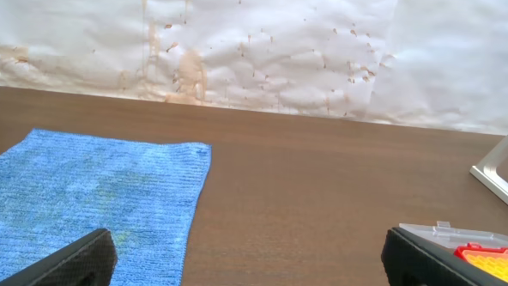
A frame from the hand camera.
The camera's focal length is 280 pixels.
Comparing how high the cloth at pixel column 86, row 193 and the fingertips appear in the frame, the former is higher.
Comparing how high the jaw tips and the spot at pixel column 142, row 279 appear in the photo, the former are higher.
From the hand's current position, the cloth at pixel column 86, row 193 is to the left.
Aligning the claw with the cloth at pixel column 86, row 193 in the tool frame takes 206mm to the left and 136mm down.
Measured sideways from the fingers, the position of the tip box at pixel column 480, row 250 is 227mm to the right.
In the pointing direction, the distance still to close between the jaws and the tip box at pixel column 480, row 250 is 141mm.
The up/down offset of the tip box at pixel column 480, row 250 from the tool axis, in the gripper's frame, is 142mm down.
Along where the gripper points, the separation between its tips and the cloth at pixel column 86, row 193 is 195mm.
